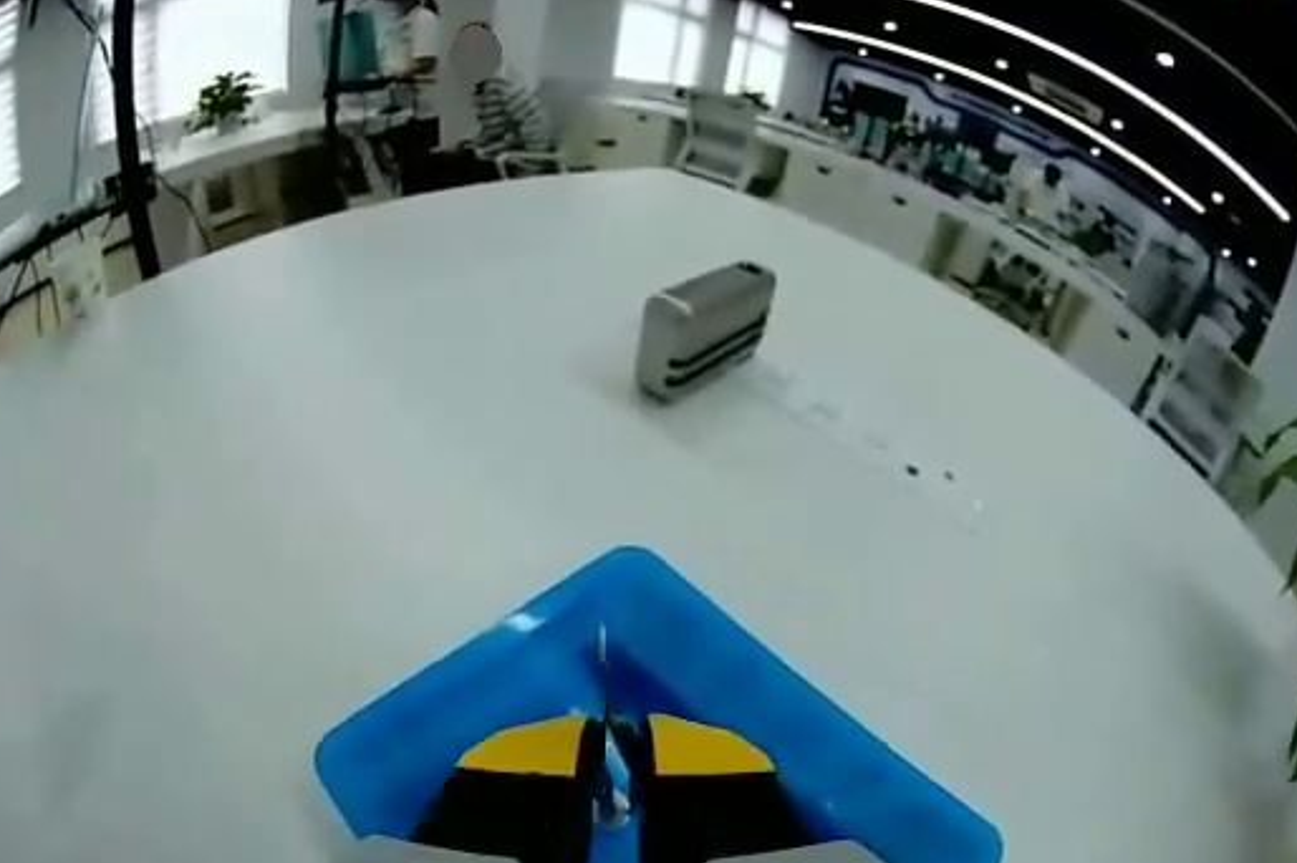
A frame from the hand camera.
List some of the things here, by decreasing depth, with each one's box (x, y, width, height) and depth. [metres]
- white cabinet: [580, 103, 104, 66], 2.819 m
- office chair: [674, 93, 86, 99], 2.390 m
- white cabinet: [772, 149, 96, 86], 2.118 m
- white cabinet: [860, 172, 79, 95], 1.965 m
- office chair: [490, 78, 100, 101], 1.926 m
- small metal object: [636, 260, 139, 141], 0.298 m

